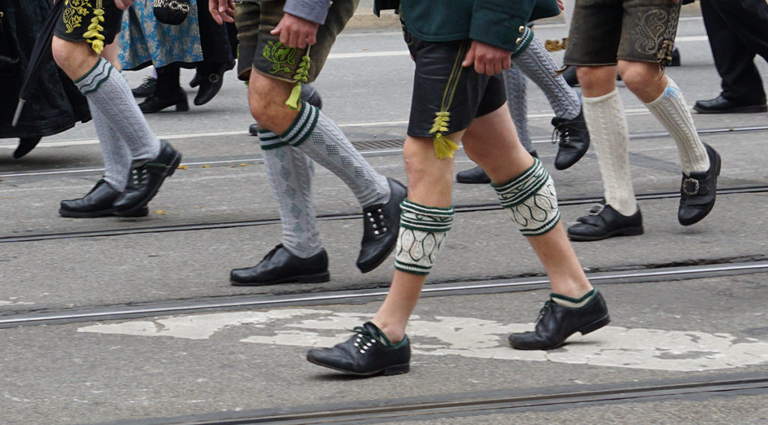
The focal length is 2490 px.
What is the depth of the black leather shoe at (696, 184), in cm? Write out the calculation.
Edge pixels: (705, 143), (692, 225)
Actual size across the line of sight ≈ 33.2 cm
Size in the image = √((705 − 692)² + (225 − 143)²) = 83 px
Distance = focal length × actual size ÷ size in the image = 2490 × 33.2 ÷ 83 = 996.0 cm
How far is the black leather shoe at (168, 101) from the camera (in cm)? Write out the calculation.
Edge pixels: (139, 106), (187, 99)
Actual size across the line of sight ≈ 34.3 cm
Size in the image = √((187 − 139)² + (106 − 99)²) = 49 px
Distance = focal length × actual size ÷ size in the image = 2490 × 34.3 ÷ 49 = 1743.0 cm
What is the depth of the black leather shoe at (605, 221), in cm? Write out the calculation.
Edge pixels: (567, 228), (642, 218)
Actual size across the line of sight ≈ 30.3 cm
Size in the image = √((642 − 567)² + (228 − 218)²) = 76 px
Distance = focal length × actual size ÷ size in the image = 2490 × 30.3 ÷ 76 = 992.7 cm
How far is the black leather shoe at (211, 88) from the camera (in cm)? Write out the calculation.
Edge pixels: (220, 65), (195, 105)
Actual size across the line of sight ≈ 33.4 cm
Size in the image = √((220 − 195)² + (105 − 65)²) = 47 px
Distance = focal length × actual size ÷ size in the image = 2490 × 33.4 ÷ 47 = 1769.5 cm
